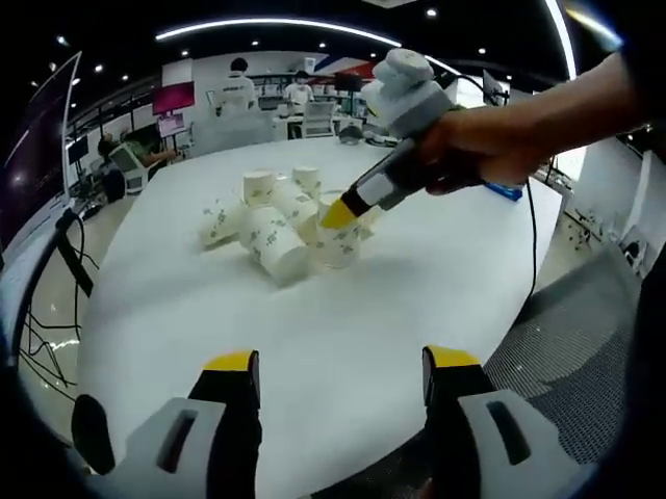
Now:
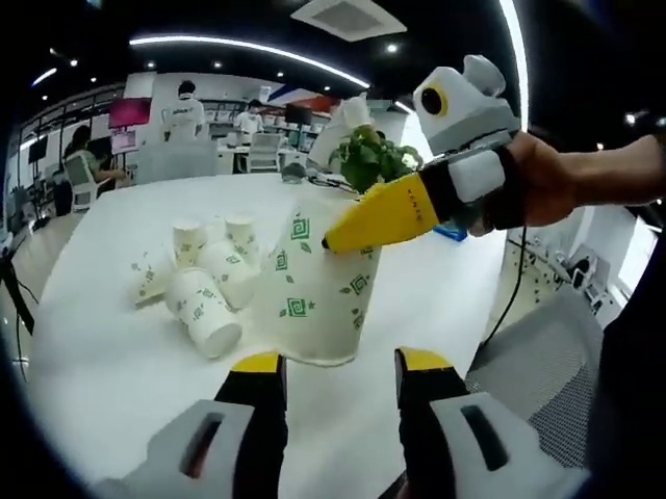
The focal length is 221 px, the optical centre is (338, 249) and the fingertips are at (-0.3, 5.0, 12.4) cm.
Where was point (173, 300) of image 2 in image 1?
[246, 232]
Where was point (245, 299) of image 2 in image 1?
[313, 231]
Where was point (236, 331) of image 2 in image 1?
[306, 253]
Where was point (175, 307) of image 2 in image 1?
[248, 238]
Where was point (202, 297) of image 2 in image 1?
[275, 226]
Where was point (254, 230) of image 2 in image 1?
[320, 177]
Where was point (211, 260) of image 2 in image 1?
[281, 200]
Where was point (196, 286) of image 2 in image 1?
[268, 218]
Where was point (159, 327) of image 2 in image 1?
[231, 262]
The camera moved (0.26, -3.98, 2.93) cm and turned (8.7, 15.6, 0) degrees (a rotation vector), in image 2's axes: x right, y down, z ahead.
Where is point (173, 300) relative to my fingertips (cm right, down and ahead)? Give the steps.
In image 1: (246, 232)
Lens distortion: too large to triangulate
Depth by eye: about 18.5 cm
Right of the camera: about -17.9 cm
Down from the camera: about 5.6 cm
Offset = (right, down, depth) - fingertips = (-17.9, 5.6, 18.5) - (-0.3, 5.0, 12.4) = (-17.6, 0.6, 6.1) cm
Would the fingertips close on that exact spot? no
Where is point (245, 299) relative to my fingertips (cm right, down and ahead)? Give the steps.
In image 1: (313, 231)
Lens distortion: too large to triangulate
Depth by eye: about 26.5 cm
Right of the camera: about -12.2 cm
Down from the camera: about 6.6 cm
Offset = (right, down, depth) - fingertips = (-12.2, 6.6, 26.5) - (-0.3, 5.0, 12.4) = (-11.9, 1.6, 14.1) cm
Would the fingertips close on that exact spot? no
